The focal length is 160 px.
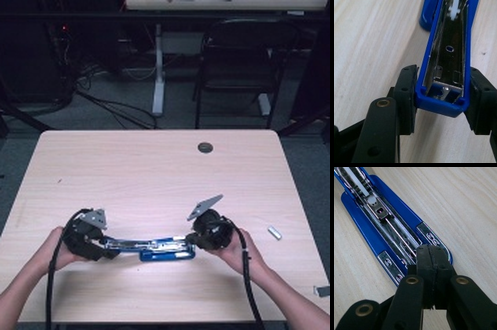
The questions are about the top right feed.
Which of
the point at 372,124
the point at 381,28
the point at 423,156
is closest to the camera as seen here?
the point at 372,124

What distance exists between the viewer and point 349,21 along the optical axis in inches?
5.86

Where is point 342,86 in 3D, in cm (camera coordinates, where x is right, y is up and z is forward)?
(-5.9, -0.4, 13.5)

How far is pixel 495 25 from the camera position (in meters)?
0.156

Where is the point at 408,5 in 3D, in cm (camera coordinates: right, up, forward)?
(-0.7, 7.4, 15.6)

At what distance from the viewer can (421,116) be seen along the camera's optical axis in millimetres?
132

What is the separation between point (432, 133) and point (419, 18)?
105 millimetres

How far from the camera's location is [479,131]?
0.261 ft

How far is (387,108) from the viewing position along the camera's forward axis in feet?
0.230

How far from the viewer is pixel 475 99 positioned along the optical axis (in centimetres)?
7.8

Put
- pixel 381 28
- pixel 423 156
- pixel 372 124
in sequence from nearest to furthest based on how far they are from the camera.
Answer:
pixel 372 124
pixel 423 156
pixel 381 28

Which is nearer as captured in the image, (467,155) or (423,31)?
(467,155)

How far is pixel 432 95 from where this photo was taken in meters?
0.082

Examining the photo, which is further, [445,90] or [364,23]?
[364,23]

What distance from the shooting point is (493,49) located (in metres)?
0.150

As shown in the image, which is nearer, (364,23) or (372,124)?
(372,124)

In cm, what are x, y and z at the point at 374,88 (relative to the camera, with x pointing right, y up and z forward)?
(-3.4, -0.6, 13.6)

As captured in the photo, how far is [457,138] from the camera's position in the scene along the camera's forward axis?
129mm

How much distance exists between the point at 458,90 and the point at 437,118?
61mm

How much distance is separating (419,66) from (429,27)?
38mm

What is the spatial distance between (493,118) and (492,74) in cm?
8.0
